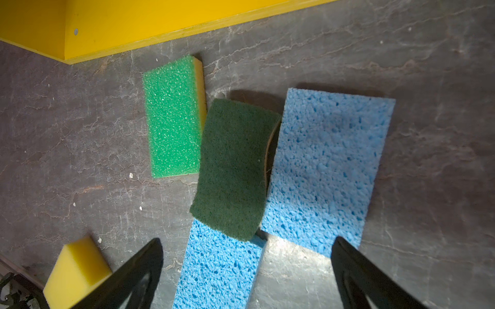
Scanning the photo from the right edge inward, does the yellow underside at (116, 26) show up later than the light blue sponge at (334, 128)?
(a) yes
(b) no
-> a
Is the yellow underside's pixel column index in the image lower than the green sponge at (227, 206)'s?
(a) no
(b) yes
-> b
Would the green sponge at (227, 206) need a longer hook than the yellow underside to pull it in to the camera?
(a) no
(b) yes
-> a
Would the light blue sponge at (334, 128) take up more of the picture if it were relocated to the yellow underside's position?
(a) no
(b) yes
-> a
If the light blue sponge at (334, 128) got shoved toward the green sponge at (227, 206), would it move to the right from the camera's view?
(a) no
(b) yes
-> a
